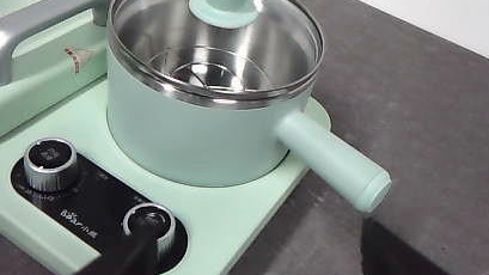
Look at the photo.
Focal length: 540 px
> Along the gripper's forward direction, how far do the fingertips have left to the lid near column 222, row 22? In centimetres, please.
25.6
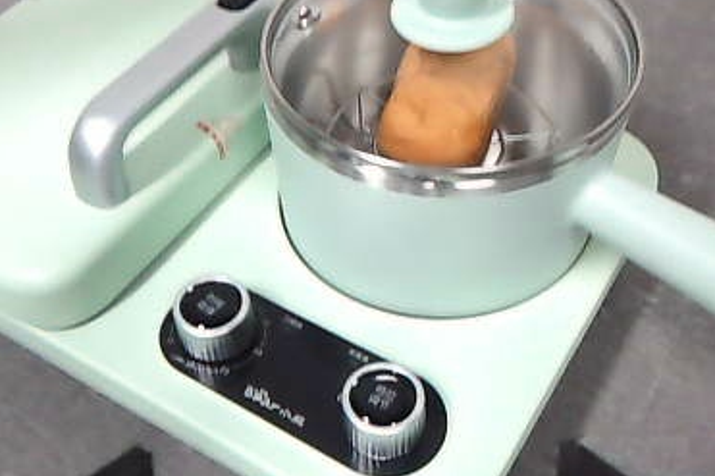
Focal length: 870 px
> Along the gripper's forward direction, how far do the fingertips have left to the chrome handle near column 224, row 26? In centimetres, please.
31.4
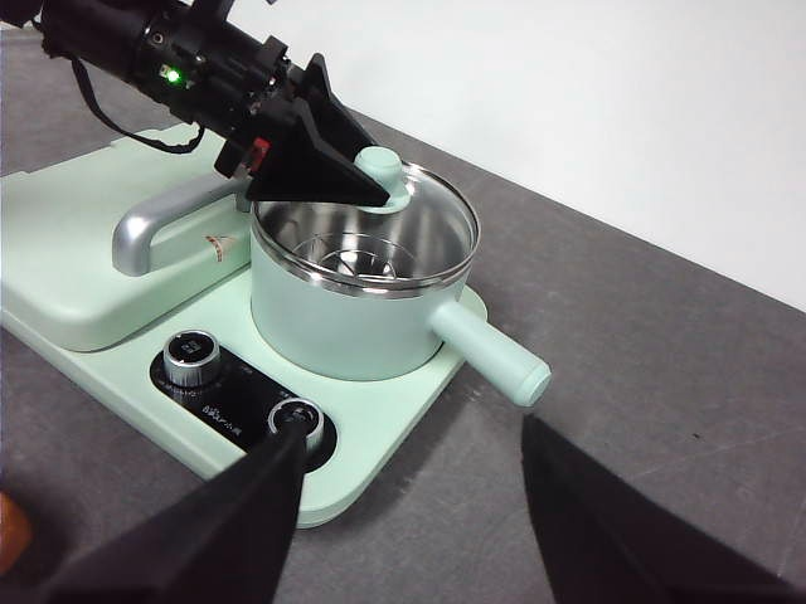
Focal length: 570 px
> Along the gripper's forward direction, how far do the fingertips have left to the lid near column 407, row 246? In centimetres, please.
31.8
